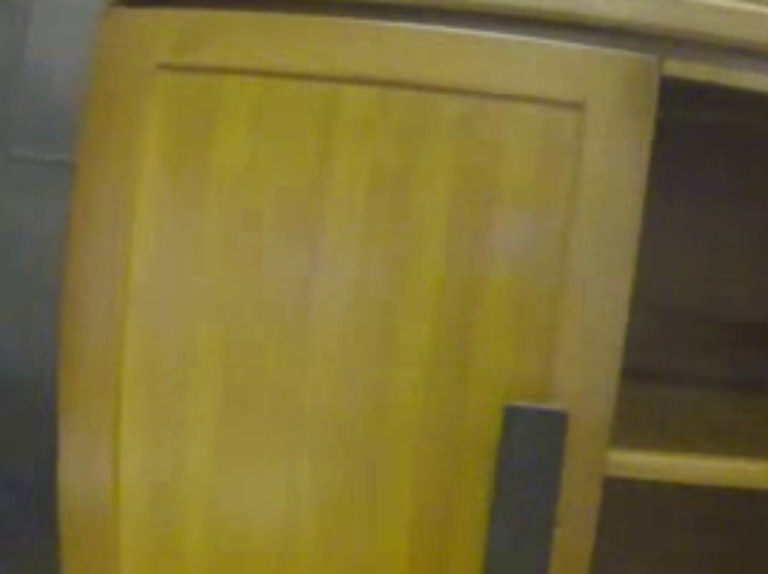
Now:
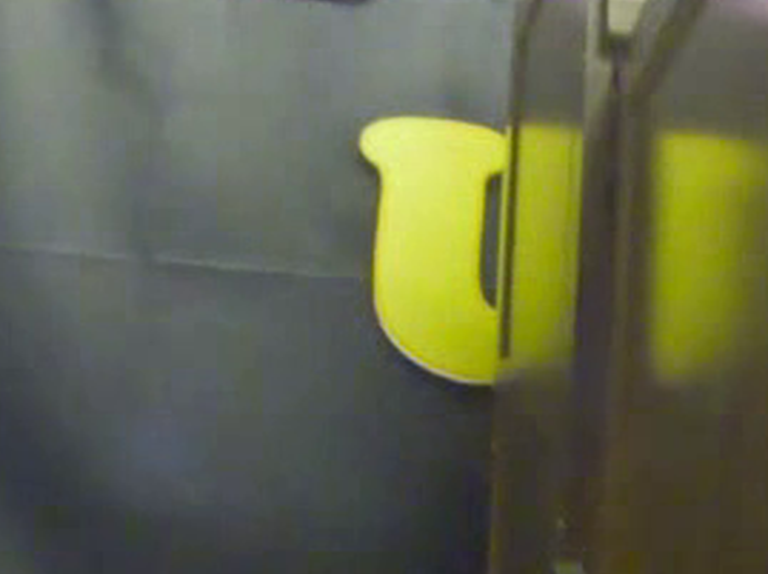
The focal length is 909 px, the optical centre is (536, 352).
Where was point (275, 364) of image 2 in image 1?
hidden
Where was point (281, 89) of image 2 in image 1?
hidden
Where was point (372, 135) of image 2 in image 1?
hidden
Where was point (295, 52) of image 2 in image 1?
out of view
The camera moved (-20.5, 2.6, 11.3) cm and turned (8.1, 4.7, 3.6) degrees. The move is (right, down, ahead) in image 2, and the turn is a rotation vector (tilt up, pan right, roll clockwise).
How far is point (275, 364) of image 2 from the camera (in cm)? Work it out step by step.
Match in image 1: hidden, so can't triangulate
Estimated depth ≈ 50.1 cm
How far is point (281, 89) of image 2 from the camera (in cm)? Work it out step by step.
Match in image 1: hidden, so can't triangulate
Estimated depth ≈ 50.9 cm
